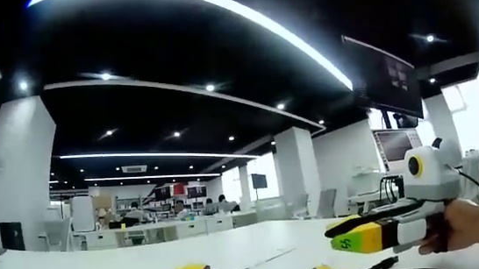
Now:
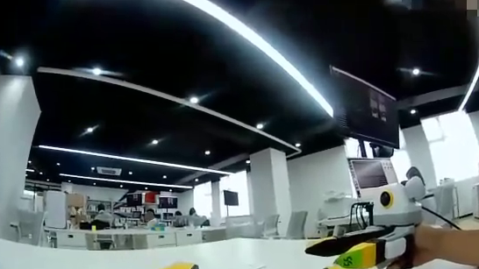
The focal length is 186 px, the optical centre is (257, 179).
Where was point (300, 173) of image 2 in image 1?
[326, 151]
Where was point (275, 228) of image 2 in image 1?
[305, 207]
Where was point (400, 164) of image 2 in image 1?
[425, 135]
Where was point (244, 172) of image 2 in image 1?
[270, 154]
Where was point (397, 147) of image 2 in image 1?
[421, 117]
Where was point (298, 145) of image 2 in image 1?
[322, 122]
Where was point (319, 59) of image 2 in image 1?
[330, 30]
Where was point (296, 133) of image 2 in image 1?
[318, 110]
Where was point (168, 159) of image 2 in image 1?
[192, 150]
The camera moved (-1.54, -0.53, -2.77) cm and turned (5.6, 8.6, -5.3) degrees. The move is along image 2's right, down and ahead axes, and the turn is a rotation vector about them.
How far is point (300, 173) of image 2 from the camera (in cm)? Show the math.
In image 1: (326, 151)
Lens distortion: small
With the camera's turn undone = (326, 151) rotated by (-5.6, -8.6, 5.3) degrees = (297, 175)
Disparity in x = 297 − 300 = -3 px, too small to triangulate
Estimated depth ≈ 574.1 cm
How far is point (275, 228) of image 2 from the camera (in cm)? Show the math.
In image 1: (305, 207)
Lens distortion: small
With the camera's turn undone = (305, 207) rotated by (-5.6, -8.6, 5.3) degrees = (273, 228)
Disparity in x = 273 − 275 = -2 px, too small to triangulate
Estimated depth ≈ 363.9 cm
